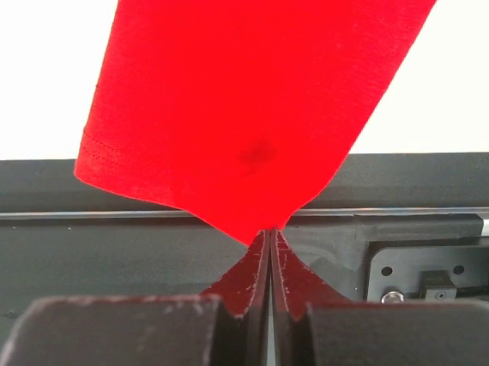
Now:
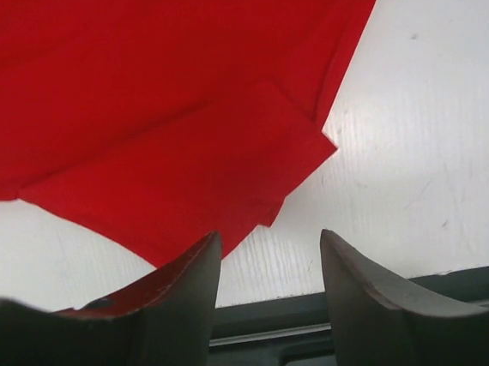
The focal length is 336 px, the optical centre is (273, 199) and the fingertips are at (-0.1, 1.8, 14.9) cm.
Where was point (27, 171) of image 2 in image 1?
out of view
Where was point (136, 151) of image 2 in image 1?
out of view
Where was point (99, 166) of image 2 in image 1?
out of view
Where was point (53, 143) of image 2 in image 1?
out of view
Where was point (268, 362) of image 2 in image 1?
[348, 245]
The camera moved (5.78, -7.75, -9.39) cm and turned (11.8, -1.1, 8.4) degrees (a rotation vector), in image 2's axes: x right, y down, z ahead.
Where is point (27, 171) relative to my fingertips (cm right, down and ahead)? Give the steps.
In image 1: out of view, so can't triangulate
Depth ≈ 24.1 cm
Right of the camera ≈ -17.9 cm
Down from the camera ≈ -2.0 cm
From the fingertips = (right, down, depth) - fingertips = (-17.9, -2.0, 24.1) - (-0.1, 1.8, 14.9) = (-17.8, -3.8, 9.2) cm
Is that point where the fingertips would close? no
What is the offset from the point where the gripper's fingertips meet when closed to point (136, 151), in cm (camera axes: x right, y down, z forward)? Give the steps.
In image 1: out of view, so can't triangulate
Depth ≈ 24.0 cm
Right of the camera = (x - centre x) × depth / focal length = (136 - 273) × 24.0 / 336 = -9.8 cm
Down from the camera = (y - centre y) × depth / focal length = (151 - 199) × 24.0 / 336 = -3.4 cm
From the fingertips = (right, down, depth) - fingertips = (-9.8, -3.4, 24.0) - (-0.1, 1.8, 14.9) = (-9.7, -5.2, 9.1) cm
Is that point where the fingertips would close? no
